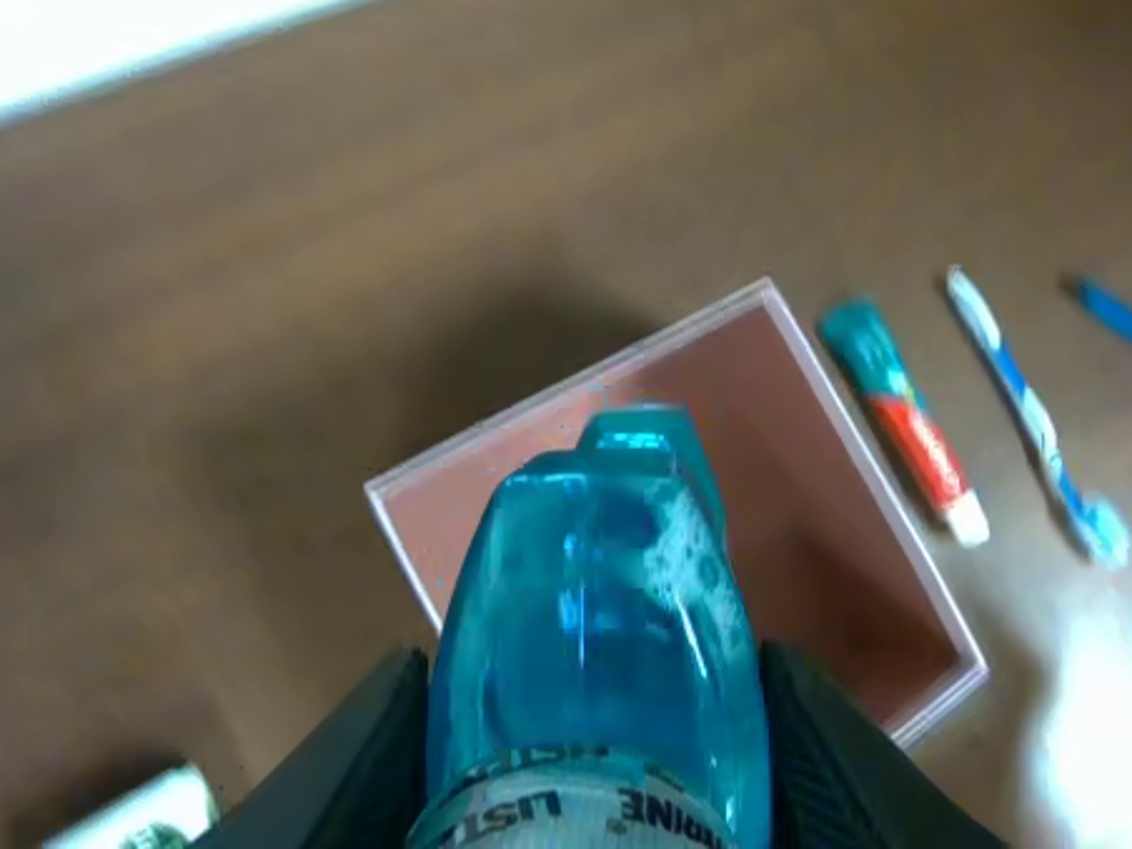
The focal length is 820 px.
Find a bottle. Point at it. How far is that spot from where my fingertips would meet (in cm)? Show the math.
Where the fingertips would meet: at (598, 688), depth ≈ 9.5 cm
Bottle: at (594, 720), depth ≈ 7.5 cm
Ahead = object depth − fingertip depth = 7.5 − 9.5 = -2.0 cm
Right of the fingertips ≈ 0.0 cm
Down from the fingertips ≈ -0.4 cm
Total distance = √(ahead² + right² + down²) = √((-2.0)² + 0.0² + (-0.4)²) = 2.0 cm
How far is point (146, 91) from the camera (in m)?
0.41
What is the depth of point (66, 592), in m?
0.35
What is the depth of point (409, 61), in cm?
44.3
